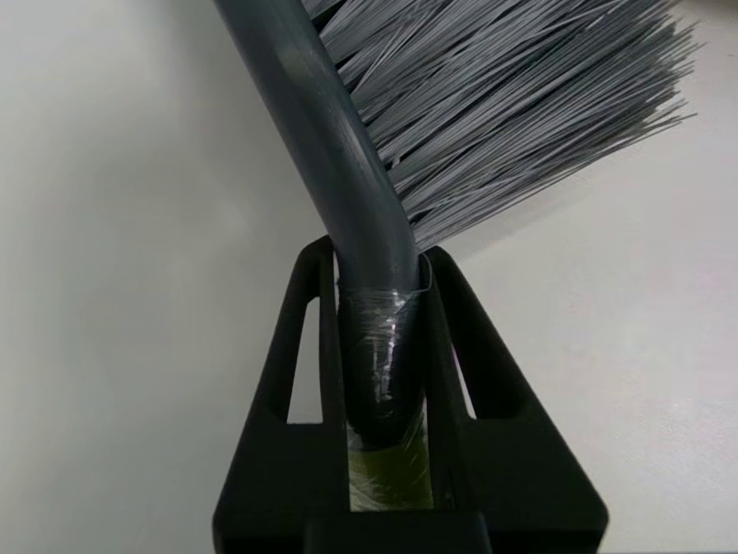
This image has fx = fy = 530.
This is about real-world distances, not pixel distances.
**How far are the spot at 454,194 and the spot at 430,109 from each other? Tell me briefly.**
Just about 2.0 centimeters.

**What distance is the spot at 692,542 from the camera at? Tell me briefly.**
15.0 centimeters from the camera.

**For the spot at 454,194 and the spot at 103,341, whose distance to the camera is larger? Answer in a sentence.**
The spot at 103,341 sits farther back.

